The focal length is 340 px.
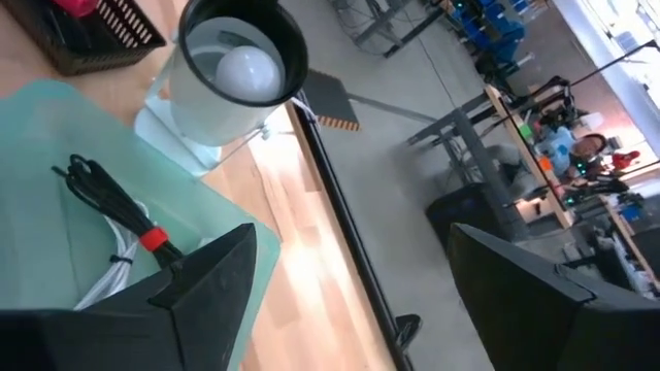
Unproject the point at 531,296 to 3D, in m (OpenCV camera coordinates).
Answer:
(0.042, 0.023, 0.069)

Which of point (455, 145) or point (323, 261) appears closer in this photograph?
point (323, 261)

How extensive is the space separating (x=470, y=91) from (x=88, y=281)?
5.33 m

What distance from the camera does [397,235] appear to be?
88.38 inches

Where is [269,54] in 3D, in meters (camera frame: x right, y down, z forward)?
(-0.055, -0.124, 0.321)

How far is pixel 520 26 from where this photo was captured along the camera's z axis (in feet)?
13.73

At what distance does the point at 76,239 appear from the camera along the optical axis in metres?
0.29

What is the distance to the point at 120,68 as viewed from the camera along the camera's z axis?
392mm

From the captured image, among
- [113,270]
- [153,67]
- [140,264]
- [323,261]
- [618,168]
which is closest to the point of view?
[113,270]

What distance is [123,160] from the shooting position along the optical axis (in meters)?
0.33

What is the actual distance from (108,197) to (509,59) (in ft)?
16.57

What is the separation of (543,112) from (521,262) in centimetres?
336.8

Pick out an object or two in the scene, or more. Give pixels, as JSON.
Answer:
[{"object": "white cable", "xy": [114, 272]}, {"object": "dark cable", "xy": [108, 201]}]

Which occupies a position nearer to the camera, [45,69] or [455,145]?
[45,69]

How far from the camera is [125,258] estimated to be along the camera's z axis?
0.978 feet

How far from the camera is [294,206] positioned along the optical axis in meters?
0.50

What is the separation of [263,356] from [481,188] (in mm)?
2439

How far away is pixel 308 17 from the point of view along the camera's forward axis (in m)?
2.78
